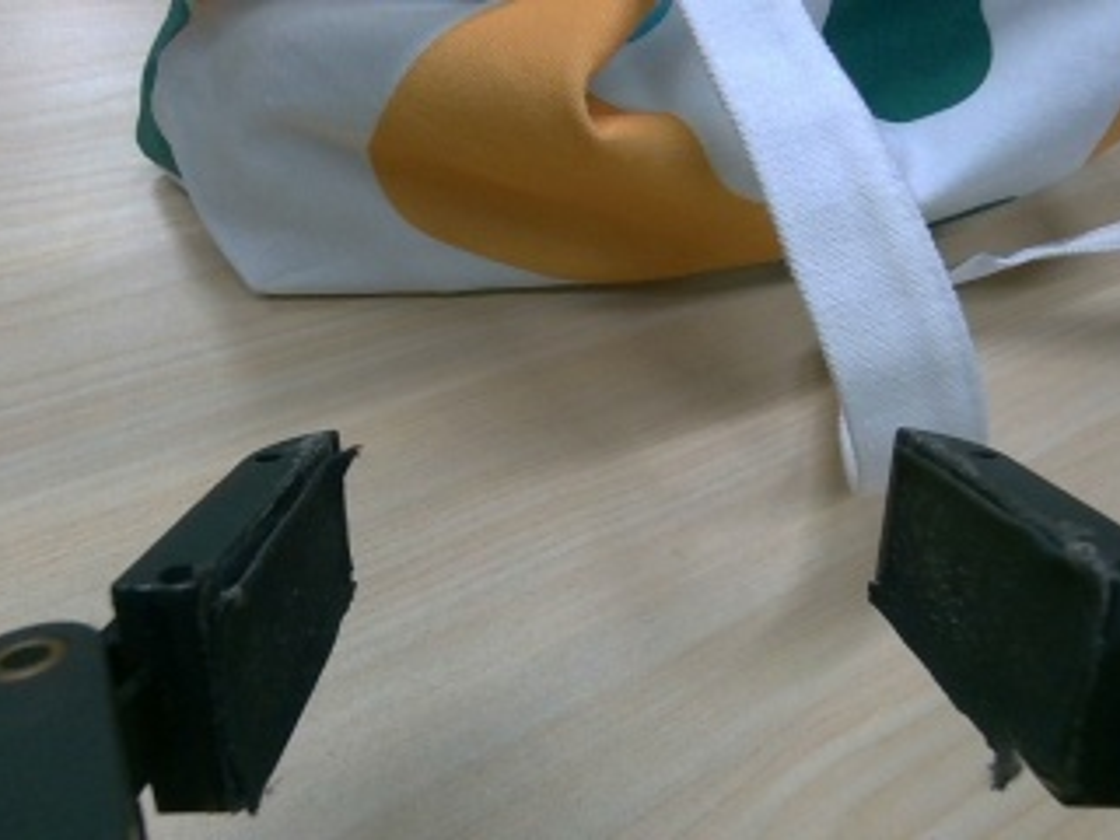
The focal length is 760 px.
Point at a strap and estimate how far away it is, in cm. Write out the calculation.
Position in the image: (862, 257)
Opposite edges: (784, 244), (913, 198)
Apparent size = sqrt((913 - 784)^2 + (244 - 198)^2) = 137 px
Real size ≈ 2.2 cm
Distance = focal length * real size / apparent size = 760 * 2.2 / 137 = 12.2 cm
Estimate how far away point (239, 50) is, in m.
0.163
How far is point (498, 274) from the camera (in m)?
0.199
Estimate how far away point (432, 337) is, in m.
0.201
